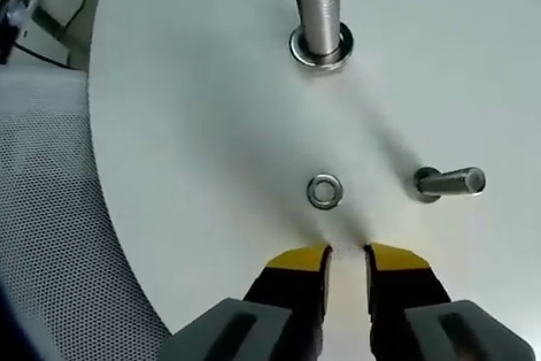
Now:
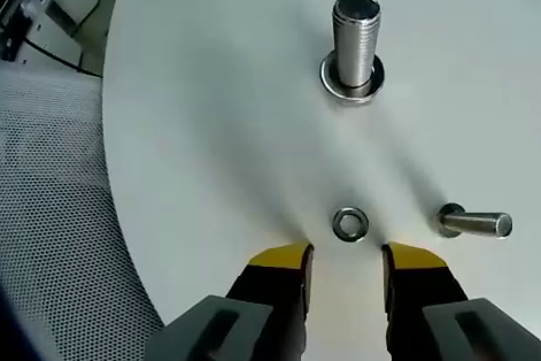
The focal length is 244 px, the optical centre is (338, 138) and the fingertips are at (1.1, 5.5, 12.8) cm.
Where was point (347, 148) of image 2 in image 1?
[320, 116]
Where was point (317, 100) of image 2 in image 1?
[289, 71]
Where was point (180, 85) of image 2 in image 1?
[162, 72]
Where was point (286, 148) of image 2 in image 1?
[261, 121]
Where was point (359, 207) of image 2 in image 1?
[334, 174]
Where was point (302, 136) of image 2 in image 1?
[276, 107]
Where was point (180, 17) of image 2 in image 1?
[161, 8]
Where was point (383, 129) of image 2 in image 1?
[354, 95]
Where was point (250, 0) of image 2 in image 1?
out of view
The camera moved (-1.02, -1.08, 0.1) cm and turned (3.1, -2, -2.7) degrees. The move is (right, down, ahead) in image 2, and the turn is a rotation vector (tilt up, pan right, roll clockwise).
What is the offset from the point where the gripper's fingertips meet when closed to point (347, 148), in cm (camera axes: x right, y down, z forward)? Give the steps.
Match in image 1: (320, 116)
Lens distortion: small
With the camera's turn undone = (320, 116) rotated by (-3.1, 2, 2.7) degrees = (329, 129)
Parallax in y = 129 − 148 = -19 px
Pixels from centre = 129 − 138 = -9 px
Depth = (focal length × move down − pixels from centre × move ahead) ÷ parallax = (244 × (-1.08) − (-9) × 0.1) ÷ (-19) = (-263.52 − (-0.9)) ÷ (-19) = -262.62 ÷ (-19) = 13.8 cm
Right of the camera = (x − centre x) × depth ÷ focal length = (347 − 338) × 13.8 ÷ 244 = 0.5 cm
Down from the camera = (y − centre y) × depth ÷ focal length = (148 − 138) × 13.8 ÷ 244 = 0.6 cm
Offset = (right, down, depth) − fingertips = (0.5, 0.6, 13.8) − (1.1, 5.5, 12.8) = (-0.6, -4.9, 1.0) cm
Is that point where the fingertips would close? no
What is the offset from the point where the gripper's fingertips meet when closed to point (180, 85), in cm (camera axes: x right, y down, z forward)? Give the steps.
Match in image 1: (162, 72)
Lens distortion: too large to triangulate
Depth ≈ 14.9 cm
Right of the camera ≈ -11.6 cm
Down from the camera ≈ -3.9 cm
Offset = (right, down, depth) − fingertips = (-11.6, -3.9, 14.9) − (1.1, 5.5, 12.8) = (-12.7, -9.4, 2.1) cm
Is that point where the fingertips would close? no
